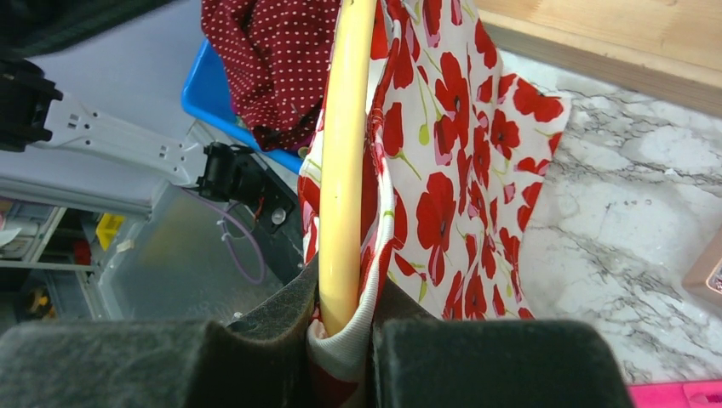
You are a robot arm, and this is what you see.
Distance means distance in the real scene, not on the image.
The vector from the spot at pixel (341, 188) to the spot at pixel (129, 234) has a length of 98.5 cm.
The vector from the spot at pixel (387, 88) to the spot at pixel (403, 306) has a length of 8.6 cm.
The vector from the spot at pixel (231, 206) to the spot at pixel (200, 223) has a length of 9.7 cm.
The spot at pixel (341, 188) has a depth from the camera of 9.4 cm.
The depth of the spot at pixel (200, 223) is 76.4 cm.
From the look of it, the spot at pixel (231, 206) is 72.0 cm from the camera.
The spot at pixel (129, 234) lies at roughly 89.7 cm from the camera.
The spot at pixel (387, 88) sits 13.9 cm from the camera.
